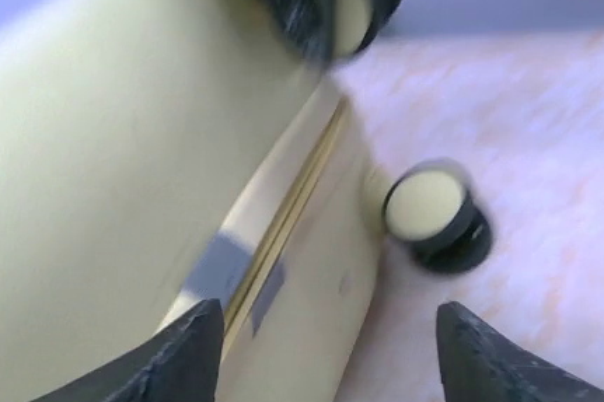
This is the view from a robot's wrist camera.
Lateral offset, tool tip to the wheel at pixel (433, 216)?
My estimate is 5.4 cm right.

What is the projected distance from the fingertips to the wheel at pixel (433, 216) along the approach direction?
About 11.7 cm, forward only.

